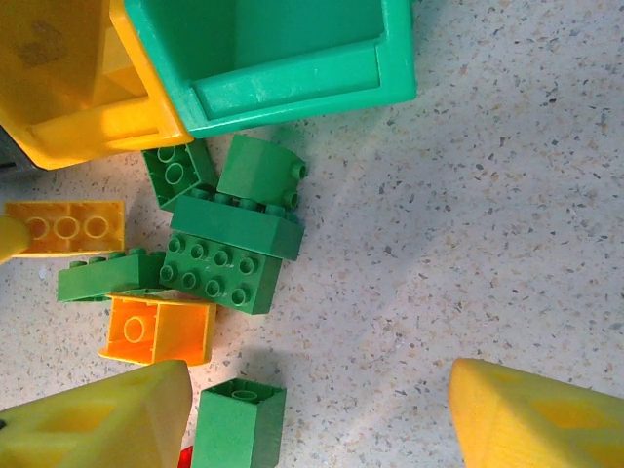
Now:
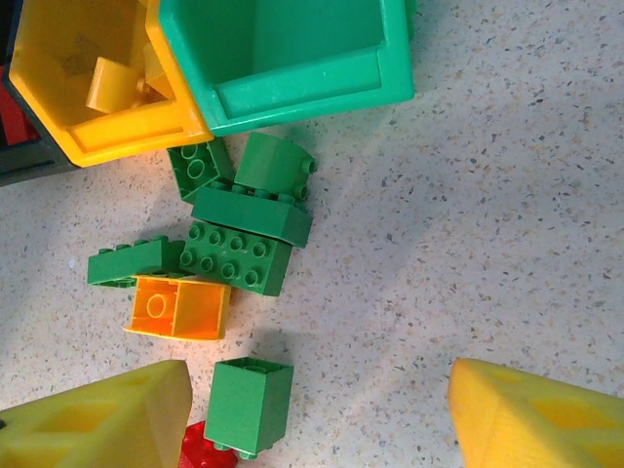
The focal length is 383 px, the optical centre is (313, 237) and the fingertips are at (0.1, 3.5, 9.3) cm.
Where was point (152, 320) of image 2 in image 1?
[130, 345]
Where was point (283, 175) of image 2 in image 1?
[271, 183]
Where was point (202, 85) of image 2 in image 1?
[177, 81]
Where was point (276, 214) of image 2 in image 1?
[264, 228]
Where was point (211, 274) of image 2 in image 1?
[194, 291]
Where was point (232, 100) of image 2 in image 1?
[212, 99]
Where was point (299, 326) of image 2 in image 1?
[292, 345]
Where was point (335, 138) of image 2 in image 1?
[328, 140]
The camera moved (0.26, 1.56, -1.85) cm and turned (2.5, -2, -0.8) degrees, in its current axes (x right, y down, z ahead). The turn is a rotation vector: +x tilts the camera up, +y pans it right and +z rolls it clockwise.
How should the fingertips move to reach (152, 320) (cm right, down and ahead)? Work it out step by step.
Match in image 1: (130, 345)
Lens distortion: small
Without the rotation = (130, 345) rotated by (-2.5, 2, 0.8) degrees = (142, 359)
Shift in y = 359 - 320 = 39 px
Pixels from centre = 359 - 237 = 122 px
Depth = (focal length · move down - pixels from centre · move ahead) / shift = (383 · 1.56 - 122 · (-1.85)) / 39 = (597.48 - (-225.7)) / 39 = 823.18 / 39 = 21.1 cm
Right of the camera = (x - centre x) · depth / focal length = (152 - 313) · 21.1 / 383 = -8.9 cm
Down from the camera = (y - centre y) · depth / focal length = (320 - 237) · 21.1 / 383 = 4.6 cm
From the fingertips = (right, down, depth) - fingertips = (-8.9, 4.6, 21.1) - (0.1, 3.5, 9.3) = (-9.0, 1.1, 11.8) cm
Would closing now pinch that exact spot? no
